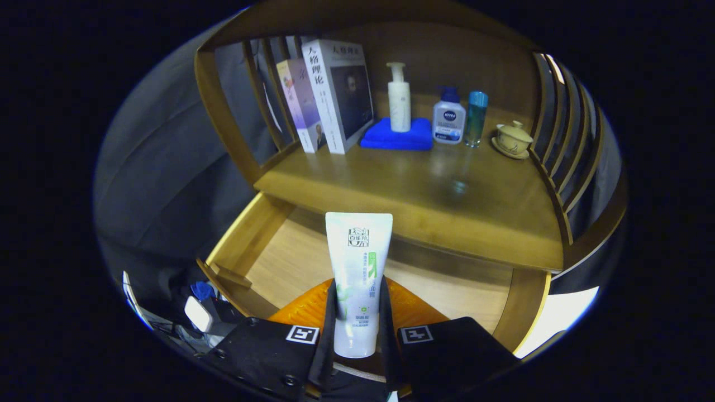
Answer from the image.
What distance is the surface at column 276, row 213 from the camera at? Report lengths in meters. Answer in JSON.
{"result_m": 0.346}
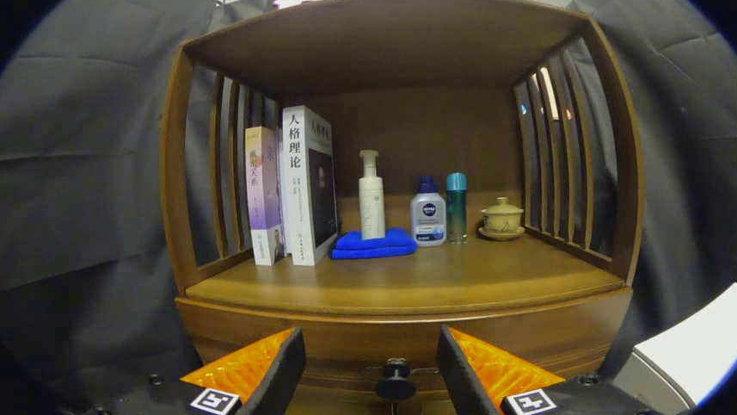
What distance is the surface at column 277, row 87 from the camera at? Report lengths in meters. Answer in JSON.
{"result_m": 0.493}
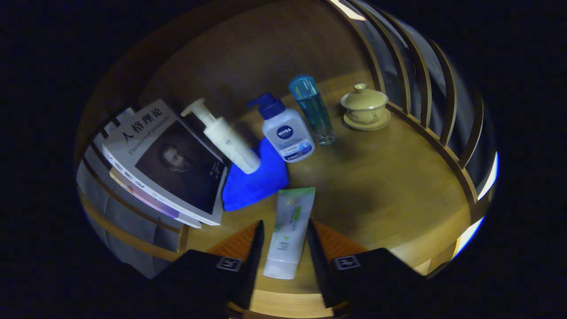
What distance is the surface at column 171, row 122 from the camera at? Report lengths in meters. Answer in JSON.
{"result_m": 0.195}
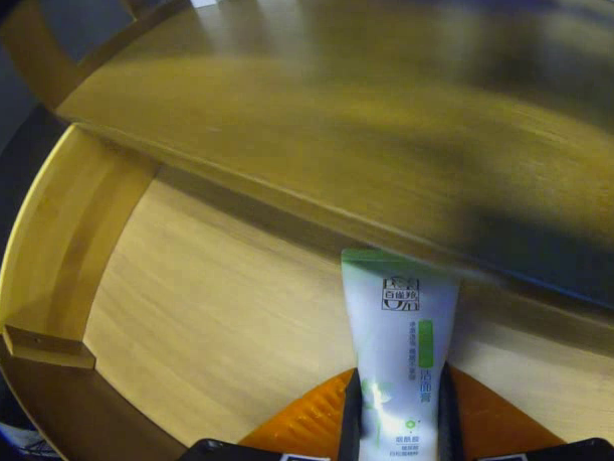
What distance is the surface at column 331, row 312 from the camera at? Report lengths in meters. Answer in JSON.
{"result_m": 0.171}
